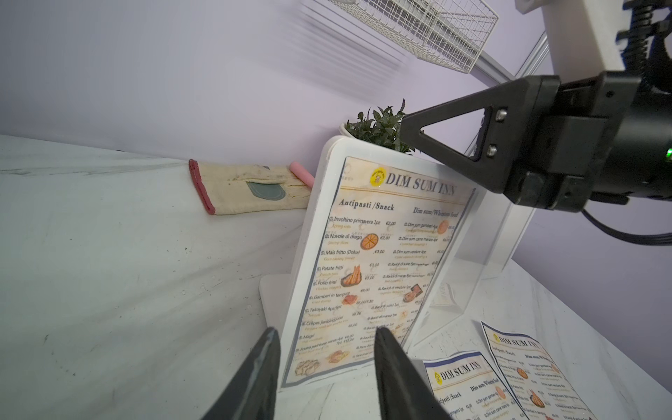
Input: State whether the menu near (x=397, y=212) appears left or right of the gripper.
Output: Right.
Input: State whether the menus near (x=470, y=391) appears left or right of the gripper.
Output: Right.
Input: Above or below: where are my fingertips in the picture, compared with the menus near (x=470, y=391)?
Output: Above.
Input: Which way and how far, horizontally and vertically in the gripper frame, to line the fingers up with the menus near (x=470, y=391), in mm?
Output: Right: 172 mm, down: 232 mm.
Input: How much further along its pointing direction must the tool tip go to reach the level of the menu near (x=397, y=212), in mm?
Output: 95 mm.
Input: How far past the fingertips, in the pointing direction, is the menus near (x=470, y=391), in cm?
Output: 10.0 cm.
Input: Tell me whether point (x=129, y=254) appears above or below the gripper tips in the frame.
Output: Above.
